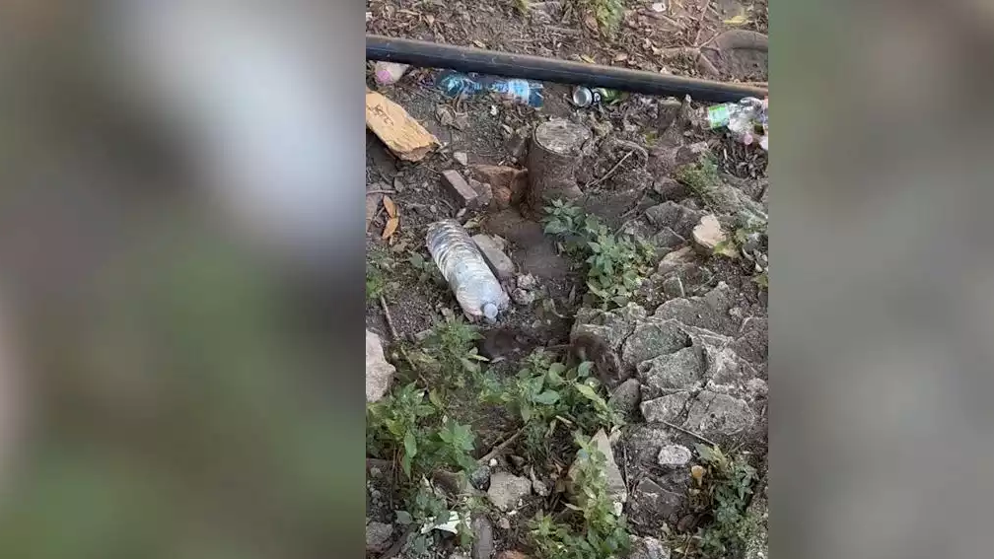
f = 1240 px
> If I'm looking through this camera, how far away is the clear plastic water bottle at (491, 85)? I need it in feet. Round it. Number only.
8
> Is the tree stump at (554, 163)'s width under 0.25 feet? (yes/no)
No
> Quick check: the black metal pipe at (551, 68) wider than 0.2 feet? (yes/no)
No
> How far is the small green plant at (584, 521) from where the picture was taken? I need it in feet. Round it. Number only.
7
